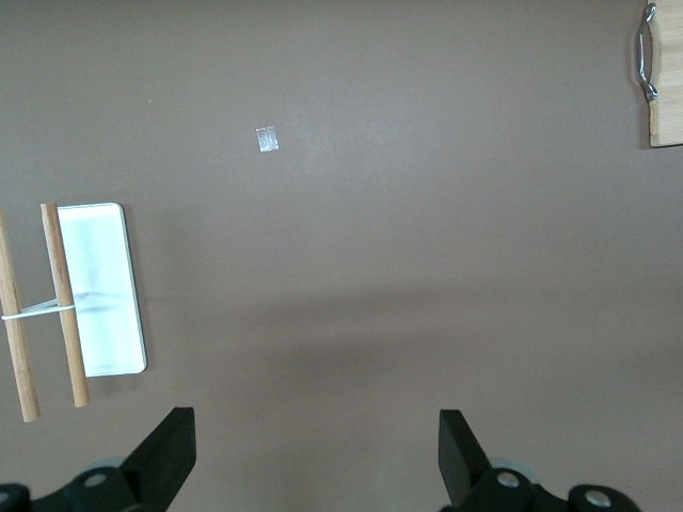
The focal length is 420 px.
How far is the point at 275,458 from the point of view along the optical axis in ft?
2.002

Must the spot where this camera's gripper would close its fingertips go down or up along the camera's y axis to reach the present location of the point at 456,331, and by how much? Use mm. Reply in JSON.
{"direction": "down", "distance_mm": 38}

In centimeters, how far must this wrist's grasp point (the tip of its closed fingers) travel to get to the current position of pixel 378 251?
41.6

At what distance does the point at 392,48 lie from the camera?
0.534 m

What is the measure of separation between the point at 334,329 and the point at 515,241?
0.279 m

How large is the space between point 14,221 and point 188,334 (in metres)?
0.283

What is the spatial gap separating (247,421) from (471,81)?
56.7 cm

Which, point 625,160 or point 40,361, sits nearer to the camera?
point 625,160

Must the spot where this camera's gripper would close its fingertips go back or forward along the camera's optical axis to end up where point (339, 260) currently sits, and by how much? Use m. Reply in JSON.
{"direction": "forward", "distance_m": 0.407}

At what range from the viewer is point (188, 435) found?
0.474 ft

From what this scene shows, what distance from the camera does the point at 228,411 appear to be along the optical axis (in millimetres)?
601

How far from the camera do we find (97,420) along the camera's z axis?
60.3cm

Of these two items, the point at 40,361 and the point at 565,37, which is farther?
the point at 40,361

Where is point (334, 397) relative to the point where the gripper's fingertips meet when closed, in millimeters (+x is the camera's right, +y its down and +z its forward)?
(-5, 136, 433)

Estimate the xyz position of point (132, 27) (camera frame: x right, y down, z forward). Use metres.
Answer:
(-0.274, -0.302, 0.530)

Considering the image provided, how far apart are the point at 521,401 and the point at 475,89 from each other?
44.3cm

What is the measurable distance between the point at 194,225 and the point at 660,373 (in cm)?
69.5

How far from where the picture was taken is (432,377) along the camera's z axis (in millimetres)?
593

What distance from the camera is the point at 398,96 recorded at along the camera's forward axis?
0.542 meters

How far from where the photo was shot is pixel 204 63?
21.11 inches

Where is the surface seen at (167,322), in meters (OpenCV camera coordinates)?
(-0.252, 0.088, 0.583)

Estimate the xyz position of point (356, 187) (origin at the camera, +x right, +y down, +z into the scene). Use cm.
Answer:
(1.6, -9.9, 55.8)

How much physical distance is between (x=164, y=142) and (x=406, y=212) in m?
0.337

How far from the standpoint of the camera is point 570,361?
1.936 feet
